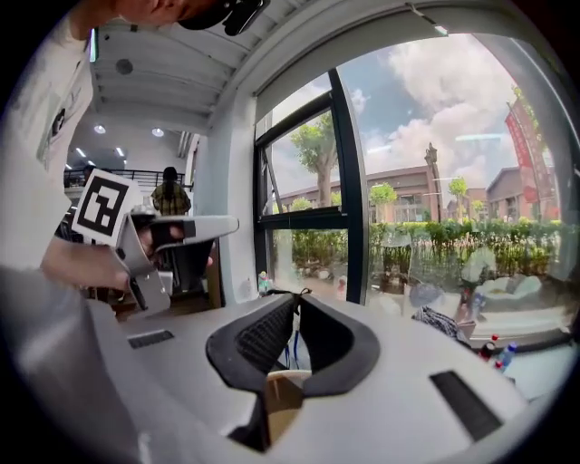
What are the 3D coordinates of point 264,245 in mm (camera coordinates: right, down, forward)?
(-297, 162, 1282)

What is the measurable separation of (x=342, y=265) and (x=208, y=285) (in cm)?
173.3

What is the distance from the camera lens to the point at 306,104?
797mm

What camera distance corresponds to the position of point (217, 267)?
1.305 m

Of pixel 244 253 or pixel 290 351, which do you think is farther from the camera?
pixel 244 253

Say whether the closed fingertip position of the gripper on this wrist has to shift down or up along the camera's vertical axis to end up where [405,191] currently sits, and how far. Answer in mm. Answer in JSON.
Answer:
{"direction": "up", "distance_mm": 218}

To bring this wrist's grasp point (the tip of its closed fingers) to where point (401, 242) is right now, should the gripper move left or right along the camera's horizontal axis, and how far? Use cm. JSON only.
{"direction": "right", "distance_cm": 49.8}

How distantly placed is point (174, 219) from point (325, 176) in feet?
2.685

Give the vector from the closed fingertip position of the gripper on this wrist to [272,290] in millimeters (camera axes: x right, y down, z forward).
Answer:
(-155, 389, 805)

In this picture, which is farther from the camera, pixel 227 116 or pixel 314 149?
pixel 227 116

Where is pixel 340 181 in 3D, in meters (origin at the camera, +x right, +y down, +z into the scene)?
(0.232, -0.240, 0.666)

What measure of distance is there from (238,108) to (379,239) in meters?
1.659

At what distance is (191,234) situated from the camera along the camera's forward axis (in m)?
0.120

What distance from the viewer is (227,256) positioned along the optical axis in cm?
111.4

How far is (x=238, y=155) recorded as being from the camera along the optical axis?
1.098 metres

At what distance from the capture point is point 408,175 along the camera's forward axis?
48.7 centimetres

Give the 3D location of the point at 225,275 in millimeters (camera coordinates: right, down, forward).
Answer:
(-675, 452, 1195)

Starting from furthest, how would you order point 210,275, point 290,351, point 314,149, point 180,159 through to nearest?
point 180,159
point 210,275
point 314,149
point 290,351

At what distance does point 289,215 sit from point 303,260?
0.421 metres

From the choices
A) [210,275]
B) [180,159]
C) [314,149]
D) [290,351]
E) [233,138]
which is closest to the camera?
[290,351]

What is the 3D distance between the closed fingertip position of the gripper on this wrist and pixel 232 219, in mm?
110

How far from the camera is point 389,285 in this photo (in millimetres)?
584

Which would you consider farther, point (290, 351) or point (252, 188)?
point (252, 188)

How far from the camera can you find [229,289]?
1.136 metres

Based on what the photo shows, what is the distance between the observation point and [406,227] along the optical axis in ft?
1.709

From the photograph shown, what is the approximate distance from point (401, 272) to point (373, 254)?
16.2 cm

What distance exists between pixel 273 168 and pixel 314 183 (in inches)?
19.58
